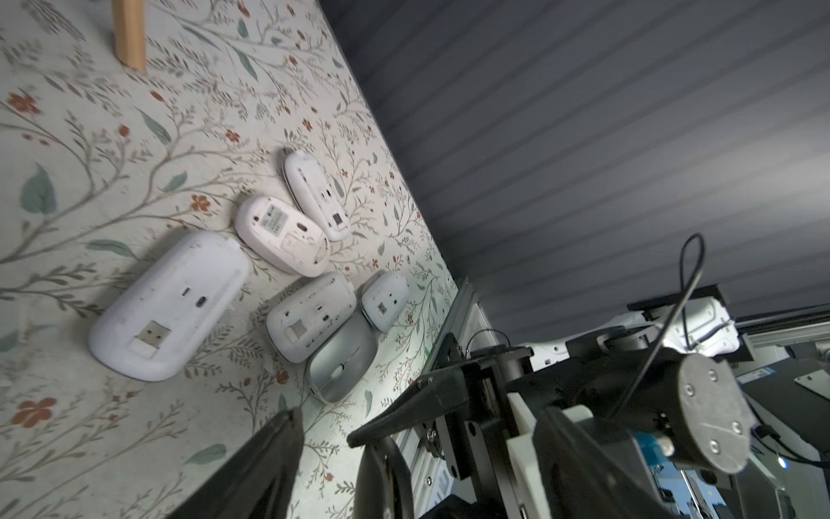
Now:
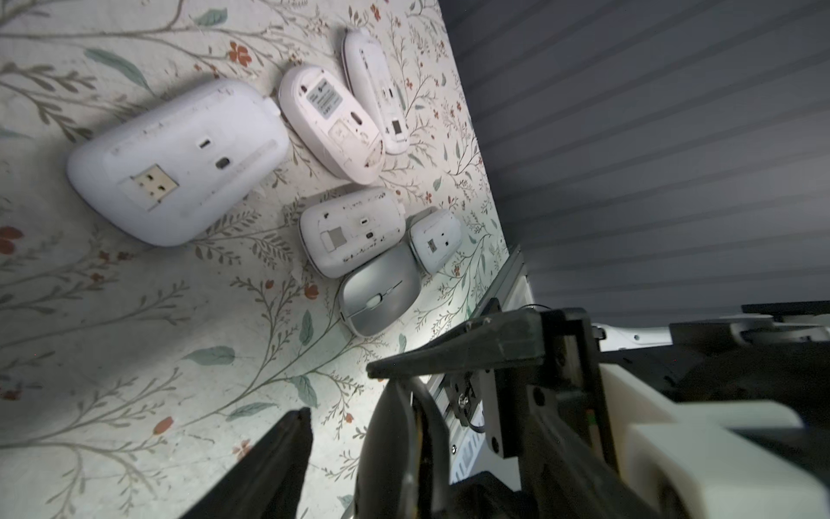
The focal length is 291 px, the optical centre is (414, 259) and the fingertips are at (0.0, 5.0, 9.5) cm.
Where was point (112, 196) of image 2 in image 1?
[123, 355]
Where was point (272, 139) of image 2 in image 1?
[237, 269]
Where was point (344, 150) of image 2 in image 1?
[295, 256]
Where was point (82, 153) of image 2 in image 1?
[98, 329]
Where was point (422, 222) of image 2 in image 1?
[371, 290]
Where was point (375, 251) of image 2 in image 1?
[332, 329]
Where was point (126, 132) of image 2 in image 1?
[127, 302]
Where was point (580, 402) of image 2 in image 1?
[497, 426]
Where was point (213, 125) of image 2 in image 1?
[190, 275]
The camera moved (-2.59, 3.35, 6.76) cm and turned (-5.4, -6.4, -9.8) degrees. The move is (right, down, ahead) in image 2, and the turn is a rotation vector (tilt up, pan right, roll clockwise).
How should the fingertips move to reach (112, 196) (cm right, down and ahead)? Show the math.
Same point in image 1: (123, 355)
Lens distortion: small, but non-square pixels can throw off triangulation
Depth ≈ 12.7 cm
Right of the camera ≈ -13.2 cm
Down from the camera ≈ -2.6 cm
Offset = (right, down, depth) - fingertips = (-13.2, -2.6, 12.7) - (0.0, 5.0, 9.5) = (-13.2, -7.6, 3.2) cm
Would the fingertips close on that exact spot? no
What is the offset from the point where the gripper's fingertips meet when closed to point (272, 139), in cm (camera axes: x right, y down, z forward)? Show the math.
Same point in image 1: (237, 269)
Lens distortion: small, but non-square pixels can throw off triangulation
Depth ≈ 18.6 cm
Right of the camera ≈ -9.1 cm
Down from the camera ≈ -7.1 cm
Offset = (right, down, depth) - fingertips = (-9.1, -7.1, 18.6) - (0.0, 5.0, 9.5) = (-9.1, -12.1, 9.1) cm
Would the fingertips close on that exact spot? no
